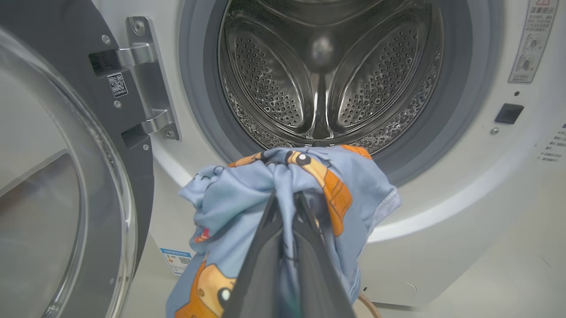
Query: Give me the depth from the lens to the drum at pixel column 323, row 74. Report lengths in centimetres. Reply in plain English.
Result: Measured from the camera, the drum at pixel column 323, row 74 is 55.0 centimetres away.
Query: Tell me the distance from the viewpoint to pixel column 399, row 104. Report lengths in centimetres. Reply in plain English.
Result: The camera sees pixel column 399, row 104 at a depth of 55.0 centimetres.
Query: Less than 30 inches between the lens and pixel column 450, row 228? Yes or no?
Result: Yes.
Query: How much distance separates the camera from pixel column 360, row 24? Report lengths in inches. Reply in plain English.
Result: Looking through the camera, pixel column 360, row 24 is about 18.7 inches away.
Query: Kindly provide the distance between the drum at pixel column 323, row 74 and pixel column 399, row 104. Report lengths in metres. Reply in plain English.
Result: A string stretched from the drum at pixel column 323, row 74 to pixel column 399, row 104 would measure 0.209 metres.
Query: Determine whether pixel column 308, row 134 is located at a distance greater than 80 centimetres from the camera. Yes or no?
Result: No.
